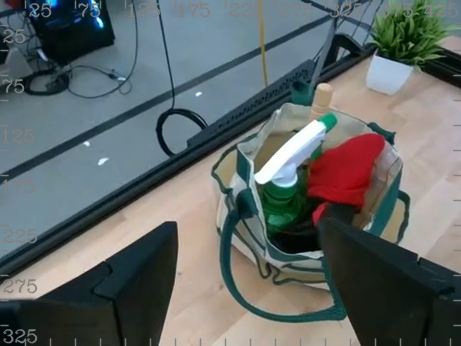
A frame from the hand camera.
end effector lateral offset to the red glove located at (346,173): Right 10.9 centimeters.
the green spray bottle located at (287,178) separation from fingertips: 19.6 centimeters.
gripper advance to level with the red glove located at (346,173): 18.0 centimeters.
